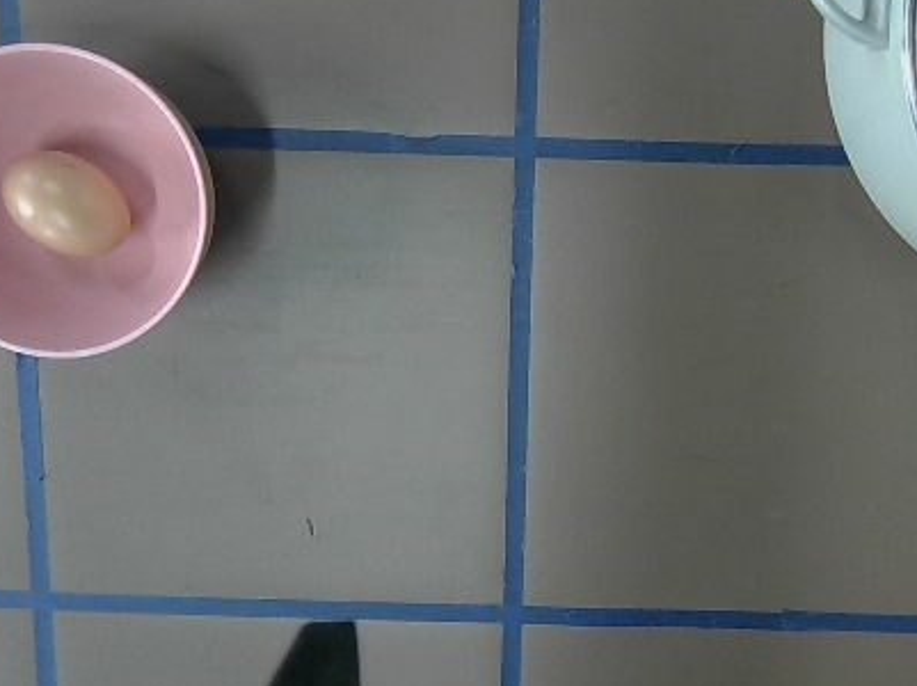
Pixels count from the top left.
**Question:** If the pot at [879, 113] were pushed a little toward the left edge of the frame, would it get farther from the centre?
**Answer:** no

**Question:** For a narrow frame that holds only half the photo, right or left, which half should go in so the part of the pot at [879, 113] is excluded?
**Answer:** left

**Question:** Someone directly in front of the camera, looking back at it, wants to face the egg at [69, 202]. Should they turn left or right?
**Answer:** right

